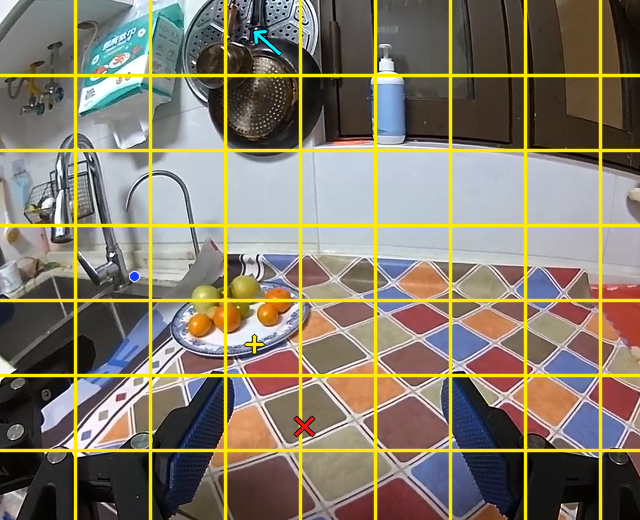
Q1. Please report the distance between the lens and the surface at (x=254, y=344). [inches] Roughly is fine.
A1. 17 inches

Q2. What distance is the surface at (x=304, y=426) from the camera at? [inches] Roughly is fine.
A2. 12 inches

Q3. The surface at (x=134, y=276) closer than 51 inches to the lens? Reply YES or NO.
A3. YES

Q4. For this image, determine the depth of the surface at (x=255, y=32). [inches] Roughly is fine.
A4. 19 inches

